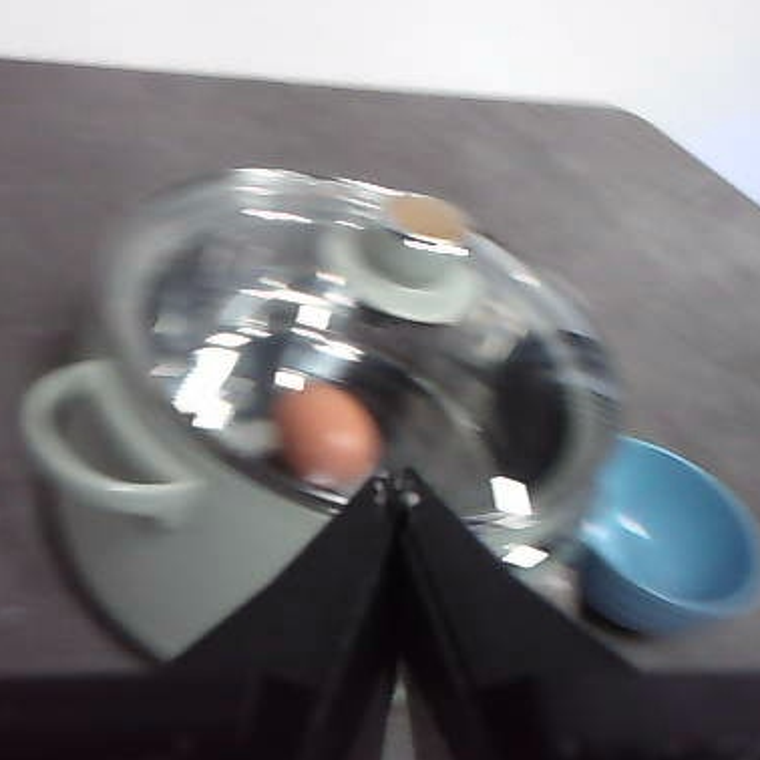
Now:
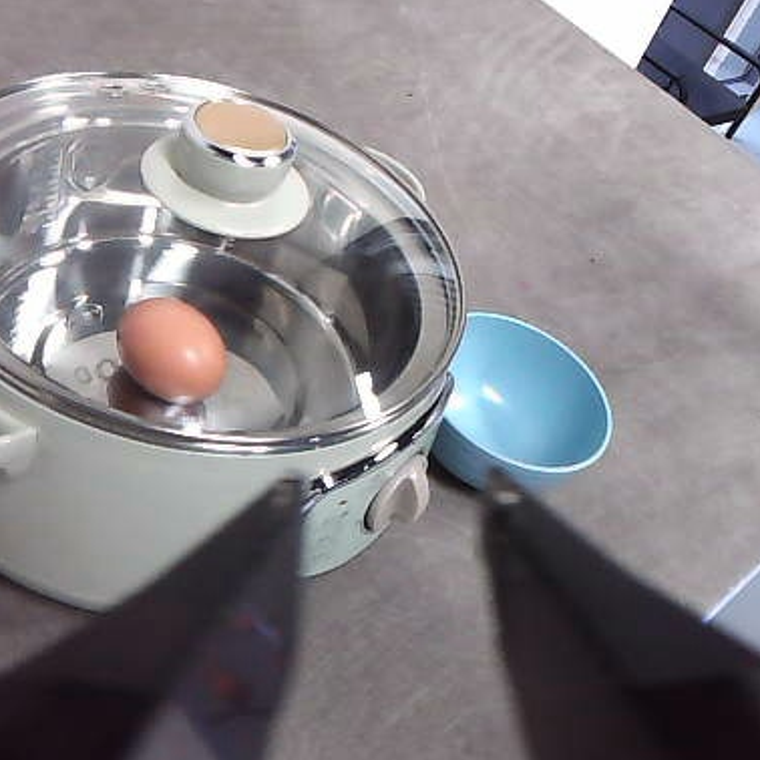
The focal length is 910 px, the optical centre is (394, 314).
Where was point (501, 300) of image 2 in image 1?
[644, 432]
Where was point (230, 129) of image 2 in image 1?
[416, 220]
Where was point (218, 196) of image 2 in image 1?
[396, 280]
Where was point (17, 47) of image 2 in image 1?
[201, 161]
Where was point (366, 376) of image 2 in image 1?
[506, 481]
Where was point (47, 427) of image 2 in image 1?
[210, 479]
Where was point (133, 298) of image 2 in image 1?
[293, 388]
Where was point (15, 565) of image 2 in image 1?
[151, 629]
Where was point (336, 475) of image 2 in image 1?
hidden
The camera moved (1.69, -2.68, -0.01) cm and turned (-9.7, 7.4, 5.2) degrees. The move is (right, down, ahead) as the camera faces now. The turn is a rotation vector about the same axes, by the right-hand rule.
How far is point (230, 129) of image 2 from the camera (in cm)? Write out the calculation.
Match in image 1: (416, 220)
Lens distortion: small
With the camera's turn undone = (416, 220) rotated by (9.7, -7.4, -5.2) degrees = (281, 63)
Shift in y = 63 - 129 = -66 px
Pixels from centre = 63 - 314 = -251 px
Depth = (focal length * move down - pixels from centre * move ahead) / shift = (910 * (-2.68) - (-251) * (-0.01)) / (-66) = (-2438.8 - 2.51) / (-66) = -2441.31 / (-66) = 37.0 cm
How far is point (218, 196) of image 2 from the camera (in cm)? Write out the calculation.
Match in image 1: (396, 280)
Lens distortion: small
With the camera's turn undone = (396, 280) rotated by (9.7, -7.4, -5.2) degrees = (266, 128)
Shift in y = 128 - 196 = -68 px
Pixels from centre = 128 - 314 = -186 px
Depth = (focal length * move down - pixels from centre * move ahead) / shift = (910 * (-2.68) - (-186) * (-0.01)) / (-68) = (-2438.8 - 1.86) / (-68) = -2440.66 / (-68) = 35.9 cm
